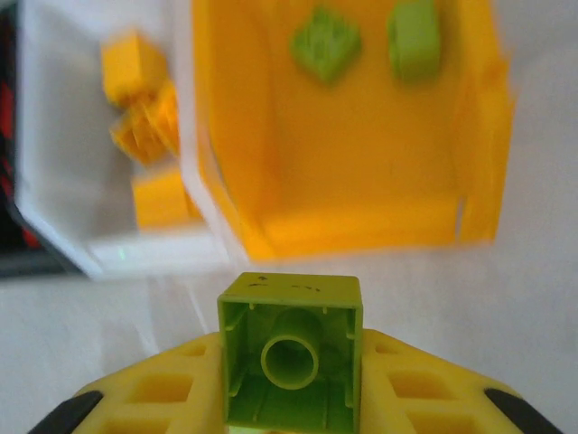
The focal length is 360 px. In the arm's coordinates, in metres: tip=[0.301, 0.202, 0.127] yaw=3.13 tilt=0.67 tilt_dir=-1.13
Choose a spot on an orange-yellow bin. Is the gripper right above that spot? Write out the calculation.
Orange-yellow bin: pixel (361, 227)
Spot straight below the gripper: (290, 352)
Error right in the picture ~ 0.010 m
Error up in the picture ~ 0.040 m
Picture right, in the arm's axes = (cos(yaw), sin(yaw)) = (cos(3.13), sin(3.13)) = (-1.000, 0.012)
Picture up, in the arm's axes = (-sin(yaw), cos(yaw)) = (-0.012, -1.000)
Move = error right * picture right + error up * picture up = 0.010 * (-1.000, 0.012) + 0.040 * (-0.012, -1.000) = (-0.010, -0.040) m
Goal = tip + move = (0.301, 0.202) + (-0.010, -0.040) = (0.291, 0.162) m
Length of the move = sqrt((-0.010)**2 + (-0.040)**2) = 0.041 m
Lined up (within 0.02 m)? 0.041 >= 0.02, so no
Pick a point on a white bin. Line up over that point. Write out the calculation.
White bin: pixel (54, 181)
Spot straight below the gripper: (290, 352)
Error right in the picture ~ -0.171 m
Error up in the picture ~ 0.076 m
Picture right, in the arm's axes = (cos(yaw), sin(yaw)) = (cos(3.13), sin(3.13)) = (-1.000, 0.012)
Picture up, in the arm's axes = (-sin(yaw), cos(yaw)) = (-0.012, -1.000)
Move = error right * picture right + error up * picture up = -0.171 * (-1.000, 0.012) + 0.076 * (-0.012, -1.000) = (0.170, -0.078) m
Goal = tip + move = (0.301, 0.202) + (0.170, -0.078) = (0.471, 0.124) m
Length of the move = sqrt(0.170**2 + (-0.078)**2) = 0.187 m
Lined up before moving (within 0.02 m)? 0.187 >= 0.02, so no
